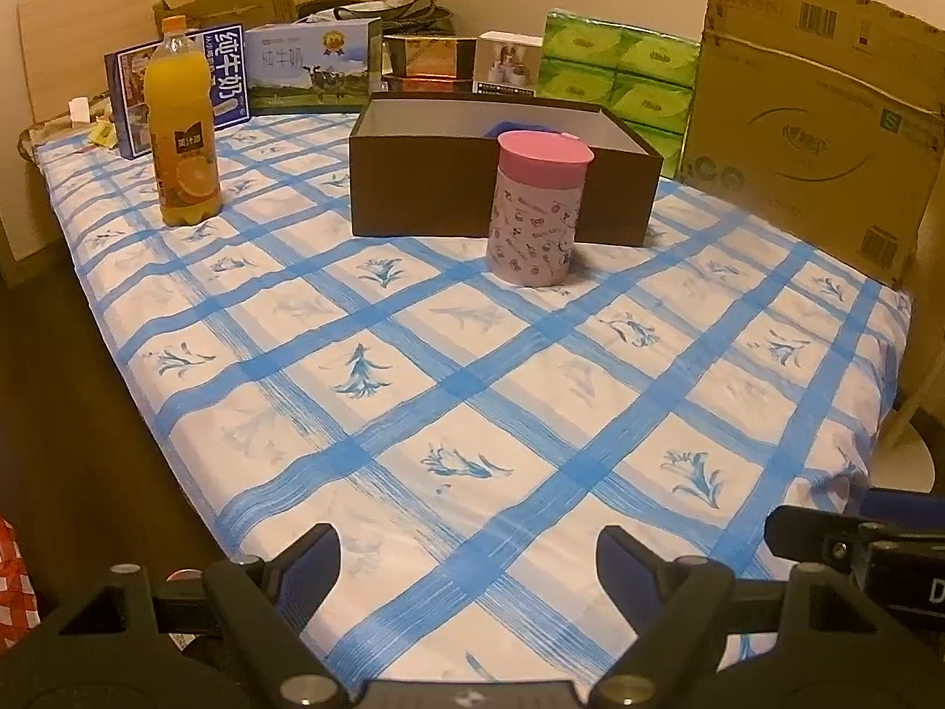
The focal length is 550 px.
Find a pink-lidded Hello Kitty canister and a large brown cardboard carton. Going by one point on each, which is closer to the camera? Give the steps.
Pink-lidded Hello Kitty canister: pixel (542, 168), depth ≈ 44.3 cm
Large brown cardboard carton: pixel (821, 111), depth ≈ 56.2 cm
Depths: 44.3 < 56.2
Answer: pink-lidded Hello Kitty canister
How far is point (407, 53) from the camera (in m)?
0.900
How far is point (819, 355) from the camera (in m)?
0.466
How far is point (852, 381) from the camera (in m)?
0.440
